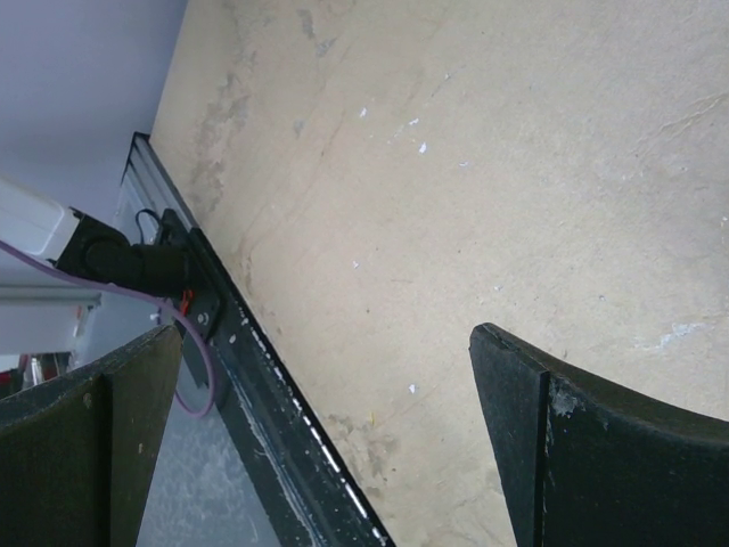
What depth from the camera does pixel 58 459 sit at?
0.08 m

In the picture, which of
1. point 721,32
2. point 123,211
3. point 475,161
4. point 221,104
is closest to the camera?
point 721,32

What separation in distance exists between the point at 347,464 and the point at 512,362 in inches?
11.80

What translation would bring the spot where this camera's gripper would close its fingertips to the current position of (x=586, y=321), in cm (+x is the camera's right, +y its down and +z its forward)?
(12.6, 0.7, 11.2)

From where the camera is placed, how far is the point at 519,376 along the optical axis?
0.376ft

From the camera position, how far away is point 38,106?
63.9 cm

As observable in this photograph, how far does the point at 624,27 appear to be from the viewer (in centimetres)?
25.3

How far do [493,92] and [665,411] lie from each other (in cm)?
25.6

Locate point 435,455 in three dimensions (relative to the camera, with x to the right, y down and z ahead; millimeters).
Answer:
(46, 119, 325)

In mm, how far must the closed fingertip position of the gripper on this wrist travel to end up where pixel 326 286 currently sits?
263

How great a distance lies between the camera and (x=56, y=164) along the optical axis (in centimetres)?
70.0

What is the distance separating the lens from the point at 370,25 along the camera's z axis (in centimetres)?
38.3

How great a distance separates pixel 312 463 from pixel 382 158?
255 millimetres

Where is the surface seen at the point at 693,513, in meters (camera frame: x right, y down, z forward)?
(0.041, 0.030, 0.063)

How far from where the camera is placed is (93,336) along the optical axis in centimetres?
86.6

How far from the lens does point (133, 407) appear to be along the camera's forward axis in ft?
0.36

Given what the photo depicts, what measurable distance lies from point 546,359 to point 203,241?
0.52m

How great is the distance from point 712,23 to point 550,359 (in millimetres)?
205

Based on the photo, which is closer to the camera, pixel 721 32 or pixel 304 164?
pixel 721 32

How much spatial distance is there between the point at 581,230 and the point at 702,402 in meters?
0.10

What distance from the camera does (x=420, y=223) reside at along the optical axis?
341 mm

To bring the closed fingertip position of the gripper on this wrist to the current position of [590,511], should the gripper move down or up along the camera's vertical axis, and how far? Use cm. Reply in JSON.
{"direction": "down", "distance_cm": 2.3}

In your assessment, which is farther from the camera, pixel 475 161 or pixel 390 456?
pixel 390 456

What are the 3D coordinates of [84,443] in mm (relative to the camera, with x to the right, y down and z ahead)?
(-52, 32, 87)

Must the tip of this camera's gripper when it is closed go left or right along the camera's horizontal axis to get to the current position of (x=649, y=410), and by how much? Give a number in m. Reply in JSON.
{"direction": "right", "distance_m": 0.060}

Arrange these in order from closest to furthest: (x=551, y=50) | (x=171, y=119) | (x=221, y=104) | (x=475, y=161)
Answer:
(x=551, y=50) → (x=475, y=161) → (x=221, y=104) → (x=171, y=119)

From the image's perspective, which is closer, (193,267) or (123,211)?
(193,267)
